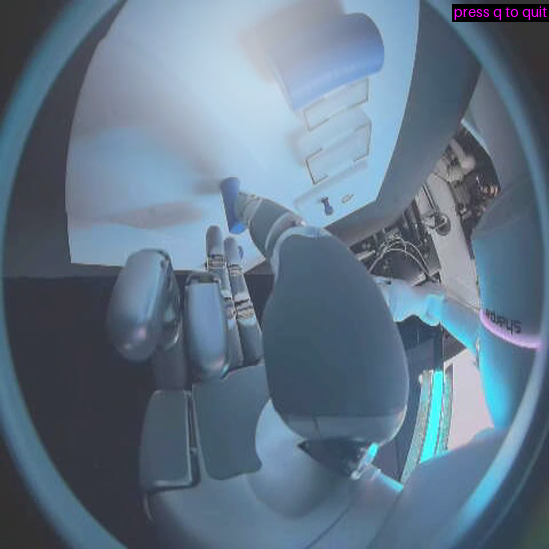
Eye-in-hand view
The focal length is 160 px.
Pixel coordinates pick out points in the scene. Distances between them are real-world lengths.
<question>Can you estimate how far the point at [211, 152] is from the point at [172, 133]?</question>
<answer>33 mm</answer>
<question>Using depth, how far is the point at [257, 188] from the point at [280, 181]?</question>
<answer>27 mm</answer>
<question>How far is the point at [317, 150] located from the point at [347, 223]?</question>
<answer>319 mm</answer>
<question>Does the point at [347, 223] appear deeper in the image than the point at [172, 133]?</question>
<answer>yes</answer>
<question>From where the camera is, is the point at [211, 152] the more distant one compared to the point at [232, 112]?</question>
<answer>yes</answer>
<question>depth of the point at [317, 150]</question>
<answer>115 mm</answer>
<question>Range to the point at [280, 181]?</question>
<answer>163 mm</answer>
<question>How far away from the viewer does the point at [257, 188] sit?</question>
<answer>160 mm</answer>
